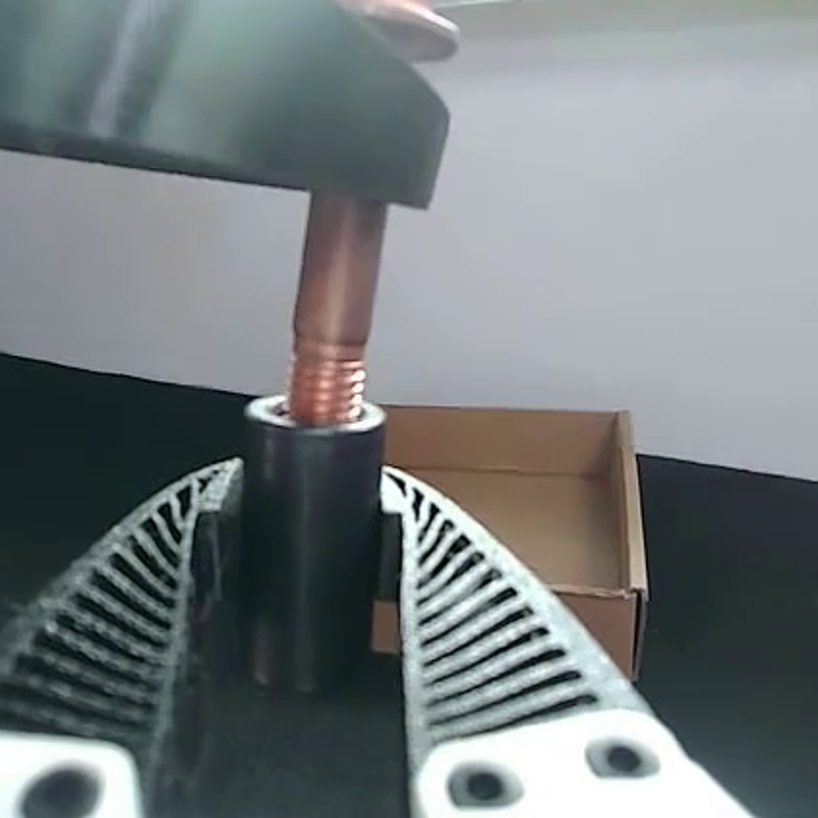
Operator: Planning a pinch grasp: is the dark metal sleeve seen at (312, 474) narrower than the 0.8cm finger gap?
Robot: no
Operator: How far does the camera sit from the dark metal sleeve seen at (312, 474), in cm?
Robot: It's 11.9cm away.
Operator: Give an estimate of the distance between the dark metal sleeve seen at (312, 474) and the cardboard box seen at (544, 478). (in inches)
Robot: That's roughly 14.7in.
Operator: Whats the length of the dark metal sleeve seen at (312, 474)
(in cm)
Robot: Maybe 3.8cm.
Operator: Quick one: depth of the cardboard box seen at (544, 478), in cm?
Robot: About 47.0cm.
